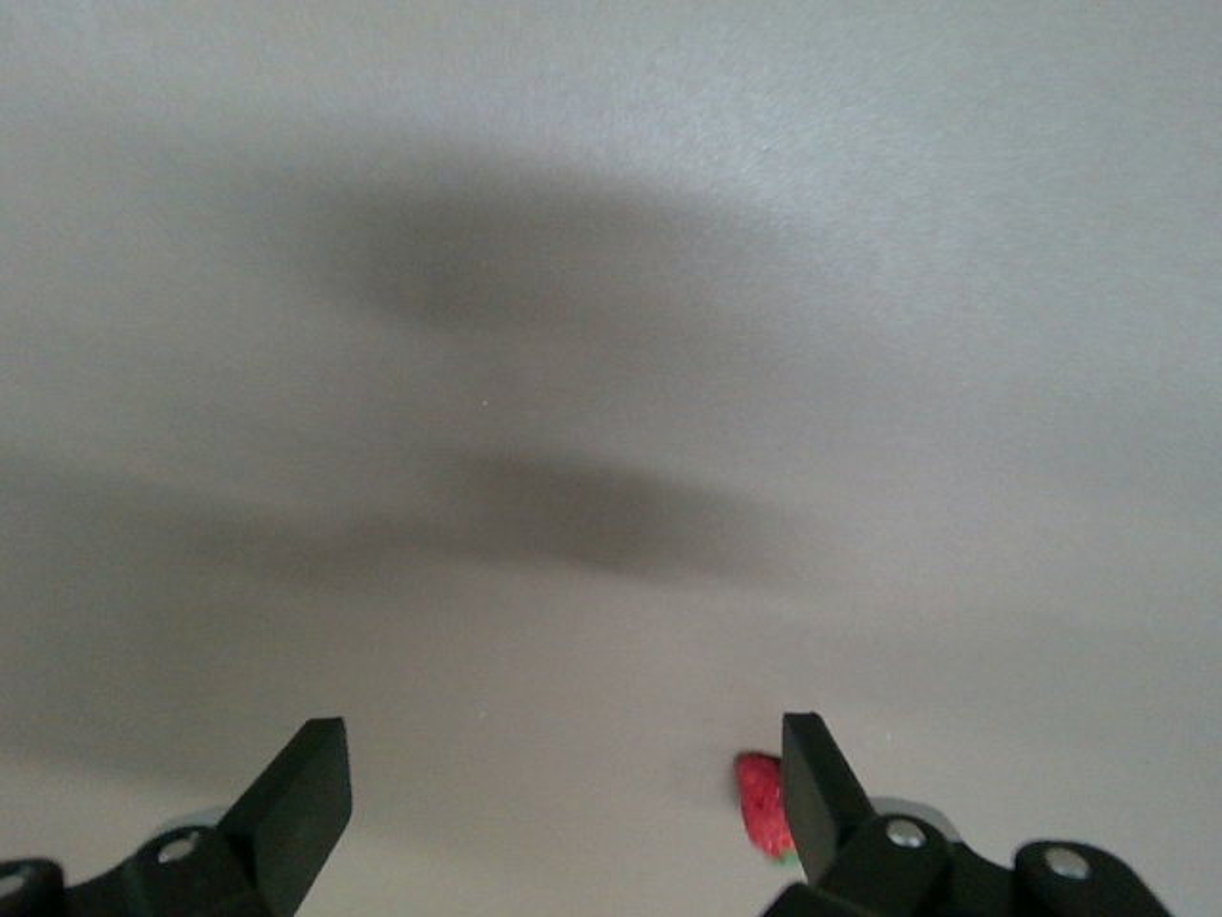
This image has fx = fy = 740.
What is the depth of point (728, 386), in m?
0.222
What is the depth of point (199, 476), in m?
0.238
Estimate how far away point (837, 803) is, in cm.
11.5
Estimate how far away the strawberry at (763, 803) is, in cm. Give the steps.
Physical span ~ 4.0 cm
Edges: (755, 753), (773, 858)
Span in pixels = sqrt((773 - 755)**2 + (858 - 753)**2) = 107 px
Distance = focal length * physical span / span in pixels = 740 * 4.0 / 107 = 27.7 cm
